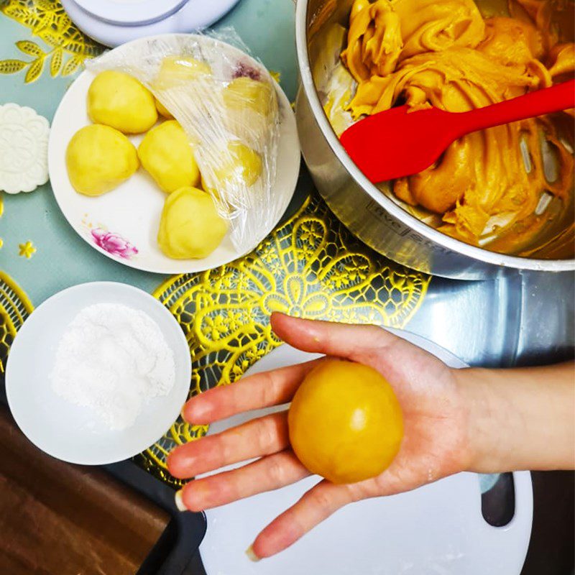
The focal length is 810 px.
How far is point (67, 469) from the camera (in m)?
0.56
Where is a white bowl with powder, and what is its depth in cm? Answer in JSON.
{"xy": [98, 374], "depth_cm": 57.2}
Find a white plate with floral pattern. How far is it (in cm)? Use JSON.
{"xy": [141, 194], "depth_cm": 60.0}
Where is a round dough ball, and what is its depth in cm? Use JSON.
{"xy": [99, 159], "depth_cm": 56.2}
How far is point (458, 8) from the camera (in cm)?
56.8
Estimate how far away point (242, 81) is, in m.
0.59
